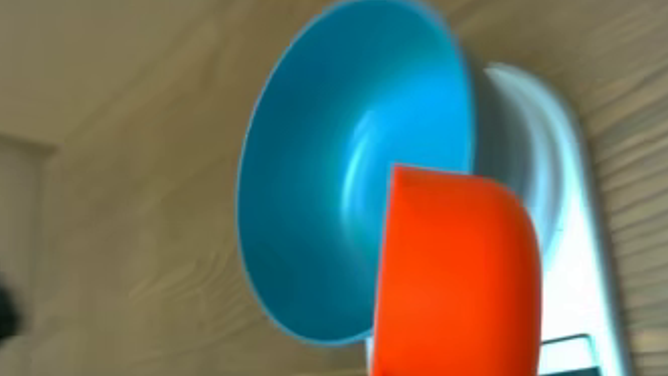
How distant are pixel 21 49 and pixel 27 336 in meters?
0.411

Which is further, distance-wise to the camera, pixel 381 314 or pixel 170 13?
pixel 170 13

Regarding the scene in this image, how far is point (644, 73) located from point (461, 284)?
252mm

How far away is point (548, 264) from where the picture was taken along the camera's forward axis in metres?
0.300

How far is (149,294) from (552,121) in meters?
0.472

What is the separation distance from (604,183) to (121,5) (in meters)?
0.515

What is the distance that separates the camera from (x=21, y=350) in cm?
91.7

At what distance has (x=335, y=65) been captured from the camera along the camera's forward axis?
35.8cm

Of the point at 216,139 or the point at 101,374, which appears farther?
the point at 101,374

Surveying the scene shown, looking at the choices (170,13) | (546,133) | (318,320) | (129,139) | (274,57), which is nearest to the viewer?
(546,133)

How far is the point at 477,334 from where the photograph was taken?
102 millimetres

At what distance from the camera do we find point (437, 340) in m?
0.101

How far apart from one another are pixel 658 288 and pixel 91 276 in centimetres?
66.2

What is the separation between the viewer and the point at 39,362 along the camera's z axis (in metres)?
0.867

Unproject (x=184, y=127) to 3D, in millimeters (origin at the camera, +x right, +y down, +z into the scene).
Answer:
(-147, -58, 668)

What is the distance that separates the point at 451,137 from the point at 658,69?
0.104 meters

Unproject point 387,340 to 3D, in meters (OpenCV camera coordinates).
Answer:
(0.008, 0.024, 0.101)

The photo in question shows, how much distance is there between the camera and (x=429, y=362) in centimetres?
10.1

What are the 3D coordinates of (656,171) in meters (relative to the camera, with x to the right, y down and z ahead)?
(0.150, -0.008, 0.294)

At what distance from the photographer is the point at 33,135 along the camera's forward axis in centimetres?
91.2

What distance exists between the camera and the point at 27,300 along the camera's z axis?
0.936 meters

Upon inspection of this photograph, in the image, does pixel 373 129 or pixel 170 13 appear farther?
pixel 170 13

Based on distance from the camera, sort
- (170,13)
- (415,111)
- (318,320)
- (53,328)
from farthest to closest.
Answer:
1. (53,328)
2. (170,13)
3. (415,111)
4. (318,320)
